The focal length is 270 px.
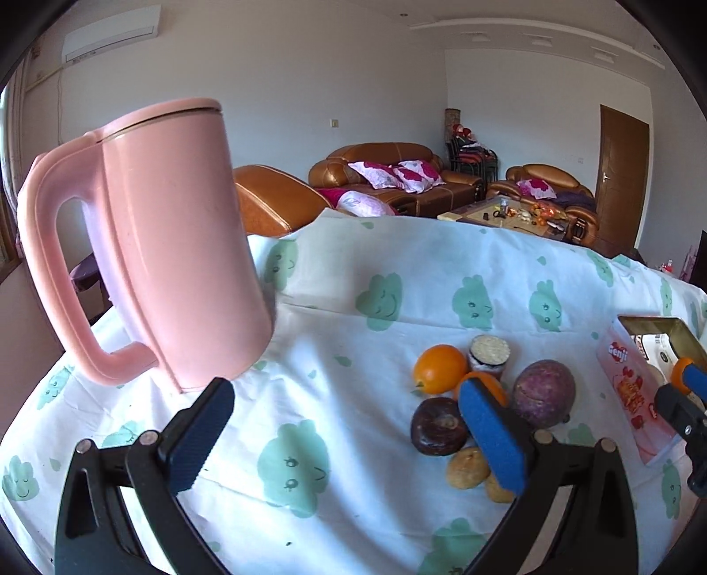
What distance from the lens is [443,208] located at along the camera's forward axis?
2.419 m

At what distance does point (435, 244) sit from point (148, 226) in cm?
26.7

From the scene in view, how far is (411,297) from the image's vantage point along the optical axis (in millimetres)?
264

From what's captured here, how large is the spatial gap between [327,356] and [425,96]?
14.186 feet

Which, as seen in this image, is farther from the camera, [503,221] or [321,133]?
[321,133]

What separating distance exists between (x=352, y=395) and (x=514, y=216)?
6.601ft

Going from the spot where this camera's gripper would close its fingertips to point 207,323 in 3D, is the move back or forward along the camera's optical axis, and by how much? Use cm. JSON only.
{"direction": "forward", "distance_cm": 5.0}

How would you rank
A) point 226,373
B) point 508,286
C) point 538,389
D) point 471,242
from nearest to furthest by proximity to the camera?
1. point 538,389
2. point 226,373
3. point 508,286
4. point 471,242

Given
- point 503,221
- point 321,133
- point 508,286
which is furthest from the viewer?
point 321,133

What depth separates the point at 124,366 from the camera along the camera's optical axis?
136mm

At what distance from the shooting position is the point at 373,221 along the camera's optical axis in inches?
11.78

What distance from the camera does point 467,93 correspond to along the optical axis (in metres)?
3.066

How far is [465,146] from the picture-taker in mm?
3206

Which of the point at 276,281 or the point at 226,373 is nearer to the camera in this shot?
the point at 226,373

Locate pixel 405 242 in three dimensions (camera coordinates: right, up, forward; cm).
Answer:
(6.5, 6.6, 28.3)

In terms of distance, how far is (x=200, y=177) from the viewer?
0.466 ft

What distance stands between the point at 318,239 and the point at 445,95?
481.5 cm

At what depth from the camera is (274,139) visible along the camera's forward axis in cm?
200.1

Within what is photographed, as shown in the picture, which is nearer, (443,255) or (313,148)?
(443,255)

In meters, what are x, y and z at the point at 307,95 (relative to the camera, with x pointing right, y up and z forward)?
(-0.363, 1.955, 1.980)

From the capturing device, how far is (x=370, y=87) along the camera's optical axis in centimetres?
237.8

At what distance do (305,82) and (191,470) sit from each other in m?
2.824

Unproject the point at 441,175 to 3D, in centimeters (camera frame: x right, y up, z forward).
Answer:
(122.8, 163.5, 305.6)

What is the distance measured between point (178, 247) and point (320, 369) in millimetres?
132

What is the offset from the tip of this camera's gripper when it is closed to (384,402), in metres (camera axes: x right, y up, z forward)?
(0.027, -0.035, 0.048)

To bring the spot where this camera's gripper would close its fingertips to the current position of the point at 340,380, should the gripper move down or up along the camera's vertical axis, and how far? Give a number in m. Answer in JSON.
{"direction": "down", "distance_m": 0.021}

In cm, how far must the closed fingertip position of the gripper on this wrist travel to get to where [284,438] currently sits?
6.9
